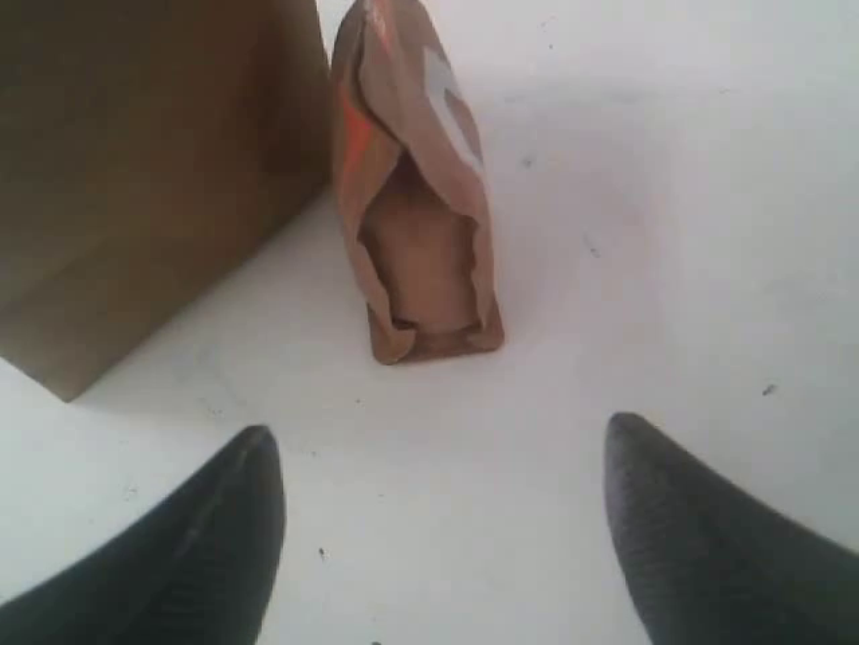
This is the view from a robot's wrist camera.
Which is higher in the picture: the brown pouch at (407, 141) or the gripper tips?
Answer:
The brown pouch at (407, 141) is higher in the picture.
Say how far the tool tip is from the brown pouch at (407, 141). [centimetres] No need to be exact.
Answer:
13 centimetres.
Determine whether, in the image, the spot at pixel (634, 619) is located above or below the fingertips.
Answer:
In the image, the spot at pixel (634, 619) is below the fingertips.
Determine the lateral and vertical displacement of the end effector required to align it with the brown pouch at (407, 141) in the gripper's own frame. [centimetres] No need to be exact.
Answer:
Left by 1 centimetre / up by 4 centimetres.
